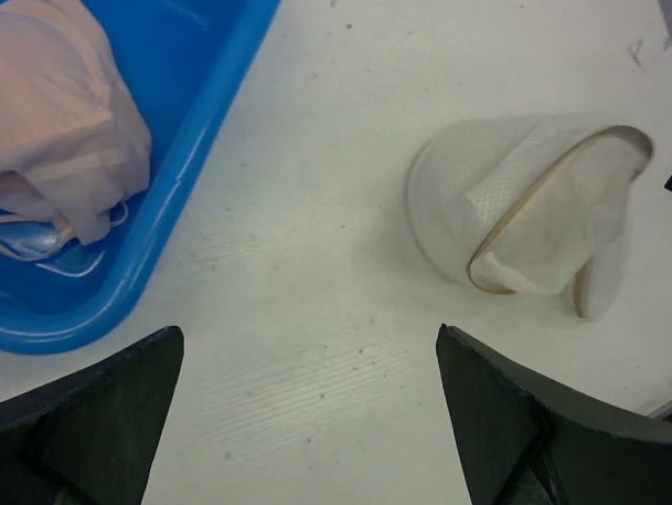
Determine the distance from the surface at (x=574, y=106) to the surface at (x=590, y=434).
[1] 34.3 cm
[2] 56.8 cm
2

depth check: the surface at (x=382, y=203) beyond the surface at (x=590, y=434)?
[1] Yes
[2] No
1

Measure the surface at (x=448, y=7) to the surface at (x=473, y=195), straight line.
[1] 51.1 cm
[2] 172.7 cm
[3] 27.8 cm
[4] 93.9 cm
3

